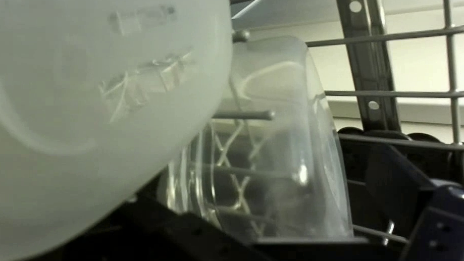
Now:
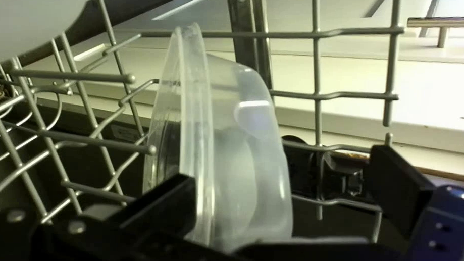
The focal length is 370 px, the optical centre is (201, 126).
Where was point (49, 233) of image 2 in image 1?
on the gripper
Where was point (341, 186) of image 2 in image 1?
out of view
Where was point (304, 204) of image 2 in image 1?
hidden
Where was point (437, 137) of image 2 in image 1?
out of view
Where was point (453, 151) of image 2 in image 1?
out of view
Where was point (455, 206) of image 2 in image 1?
on the gripper
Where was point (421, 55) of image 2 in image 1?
out of view
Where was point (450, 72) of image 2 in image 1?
out of view
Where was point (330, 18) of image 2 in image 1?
out of view
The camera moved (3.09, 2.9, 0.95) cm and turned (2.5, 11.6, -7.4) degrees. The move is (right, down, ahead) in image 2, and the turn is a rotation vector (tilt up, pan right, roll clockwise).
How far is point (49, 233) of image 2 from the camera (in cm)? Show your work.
Same point in image 1: it moves with the camera, so can't triangulate
Estimated depth ≈ 9.8 cm
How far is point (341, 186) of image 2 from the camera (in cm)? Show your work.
Same point in image 1: out of view, so can't triangulate
Estimated depth ≈ 27.5 cm
